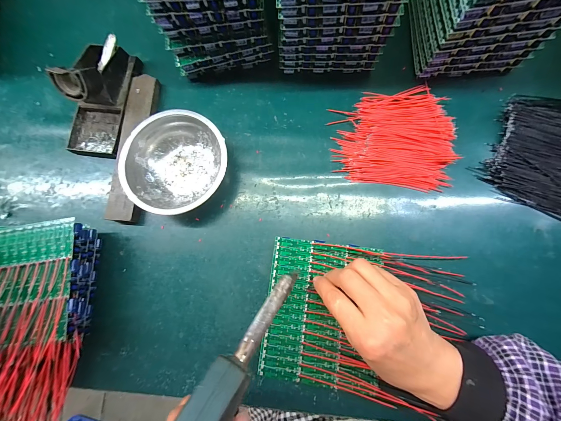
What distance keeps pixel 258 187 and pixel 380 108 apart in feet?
0.615

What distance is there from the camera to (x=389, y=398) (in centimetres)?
24.3

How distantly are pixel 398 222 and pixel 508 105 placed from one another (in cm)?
19.8

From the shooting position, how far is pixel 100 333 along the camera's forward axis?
293 millimetres

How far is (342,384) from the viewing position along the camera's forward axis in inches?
9.91

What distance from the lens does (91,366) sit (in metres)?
0.287

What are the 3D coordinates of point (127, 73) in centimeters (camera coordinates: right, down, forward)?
(-21.3, -19.1, 33.5)

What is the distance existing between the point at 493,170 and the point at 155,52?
485 millimetres

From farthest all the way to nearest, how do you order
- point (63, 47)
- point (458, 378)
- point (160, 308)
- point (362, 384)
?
point (63, 47) > point (160, 308) > point (362, 384) > point (458, 378)

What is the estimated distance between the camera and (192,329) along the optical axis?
0.287 metres

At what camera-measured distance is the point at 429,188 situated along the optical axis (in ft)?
0.966

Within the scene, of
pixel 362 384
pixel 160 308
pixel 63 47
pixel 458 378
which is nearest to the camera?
pixel 458 378

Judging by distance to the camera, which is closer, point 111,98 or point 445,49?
point 445,49

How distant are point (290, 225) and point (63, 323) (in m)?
0.254

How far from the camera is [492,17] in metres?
0.233

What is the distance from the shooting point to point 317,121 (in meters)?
0.323

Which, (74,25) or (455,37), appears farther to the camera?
(74,25)

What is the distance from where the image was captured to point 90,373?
28.6cm

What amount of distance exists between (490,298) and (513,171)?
5.90 inches

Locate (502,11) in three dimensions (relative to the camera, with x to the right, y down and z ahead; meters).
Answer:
(0.212, -0.189, 0.228)

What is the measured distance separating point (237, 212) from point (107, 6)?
0.382 meters

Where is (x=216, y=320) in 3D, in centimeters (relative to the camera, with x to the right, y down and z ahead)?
(-7.7, 13.2, 28.8)

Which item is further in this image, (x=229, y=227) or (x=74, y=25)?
(x=74, y=25)
